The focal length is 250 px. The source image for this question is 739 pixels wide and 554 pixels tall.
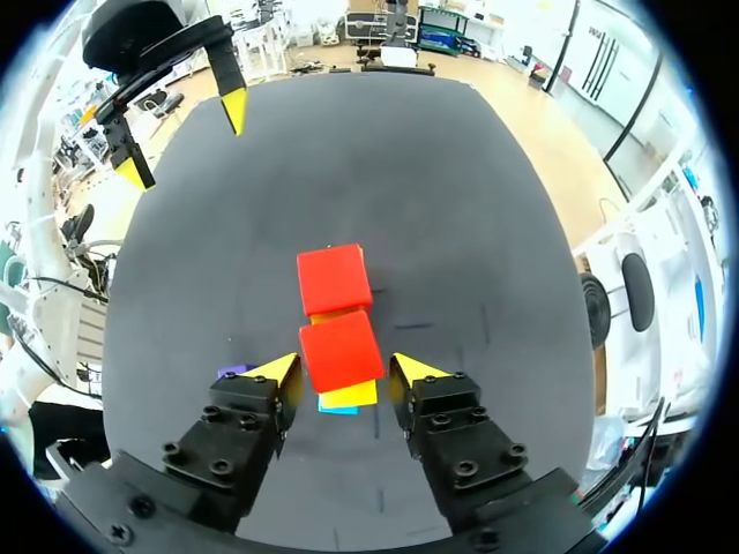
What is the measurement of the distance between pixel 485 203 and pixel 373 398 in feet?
0.870

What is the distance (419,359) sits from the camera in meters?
0.203

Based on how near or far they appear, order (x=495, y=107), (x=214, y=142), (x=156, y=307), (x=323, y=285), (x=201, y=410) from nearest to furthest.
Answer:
(x=323, y=285) → (x=201, y=410) → (x=156, y=307) → (x=214, y=142) → (x=495, y=107)

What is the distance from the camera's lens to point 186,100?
1.923 meters

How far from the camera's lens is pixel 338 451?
17.0 centimetres

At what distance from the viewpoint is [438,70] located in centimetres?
192.7

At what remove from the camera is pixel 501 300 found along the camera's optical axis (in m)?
0.221

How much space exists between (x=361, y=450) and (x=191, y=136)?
559 mm

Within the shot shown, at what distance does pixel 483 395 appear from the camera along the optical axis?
186mm

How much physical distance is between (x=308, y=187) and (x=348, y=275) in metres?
0.202

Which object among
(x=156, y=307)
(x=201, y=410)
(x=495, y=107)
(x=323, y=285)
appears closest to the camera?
(x=323, y=285)

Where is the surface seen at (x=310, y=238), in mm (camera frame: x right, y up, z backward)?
(-46, 32, -251)

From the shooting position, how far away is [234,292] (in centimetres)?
22.9

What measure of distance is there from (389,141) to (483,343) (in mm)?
284

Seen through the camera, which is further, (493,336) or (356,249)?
(493,336)

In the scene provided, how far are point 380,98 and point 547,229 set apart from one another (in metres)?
0.350

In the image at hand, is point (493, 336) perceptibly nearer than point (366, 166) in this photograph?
Yes

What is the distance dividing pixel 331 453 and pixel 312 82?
60.1 centimetres

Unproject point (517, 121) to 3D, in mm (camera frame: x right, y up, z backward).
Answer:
(1519, 1369, -1571)

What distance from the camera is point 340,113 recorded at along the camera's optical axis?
0.340m

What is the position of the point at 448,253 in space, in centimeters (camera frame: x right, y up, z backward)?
(9.9, 1.6, -24.2)

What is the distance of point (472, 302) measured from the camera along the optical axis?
221 mm
